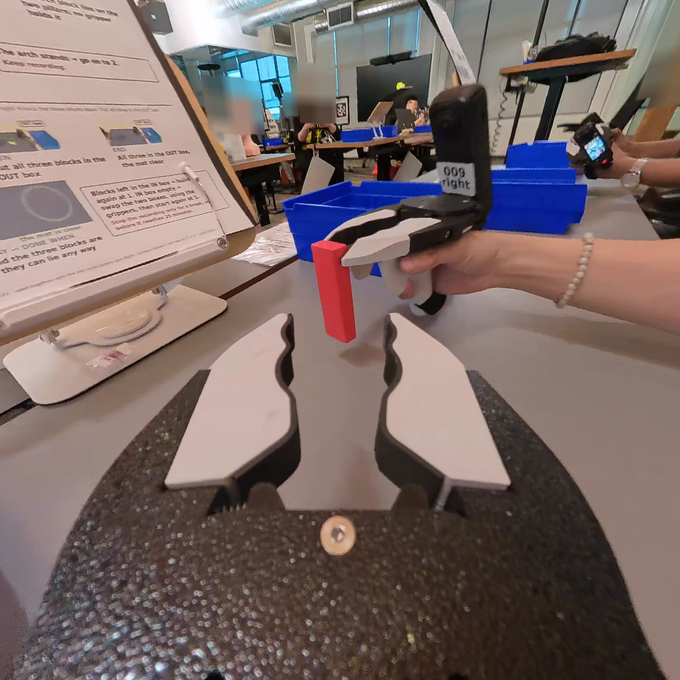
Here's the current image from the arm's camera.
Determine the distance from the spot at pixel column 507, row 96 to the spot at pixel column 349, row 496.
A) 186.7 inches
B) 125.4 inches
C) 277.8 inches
B) 125.4 inches
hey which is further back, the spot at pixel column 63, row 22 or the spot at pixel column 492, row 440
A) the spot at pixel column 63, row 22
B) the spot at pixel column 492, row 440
A) the spot at pixel column 63, row 22
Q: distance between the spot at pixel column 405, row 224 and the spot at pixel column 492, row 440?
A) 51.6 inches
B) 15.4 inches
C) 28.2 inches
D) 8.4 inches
D) 8.4 inches
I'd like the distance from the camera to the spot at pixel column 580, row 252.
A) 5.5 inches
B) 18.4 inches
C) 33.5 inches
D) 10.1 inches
D) 10.1 inches
